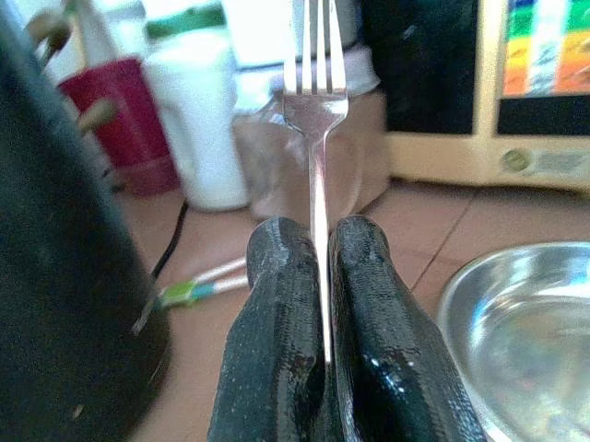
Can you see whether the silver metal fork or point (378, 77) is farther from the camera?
Point (378, 77)
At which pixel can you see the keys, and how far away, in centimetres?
Keys not found
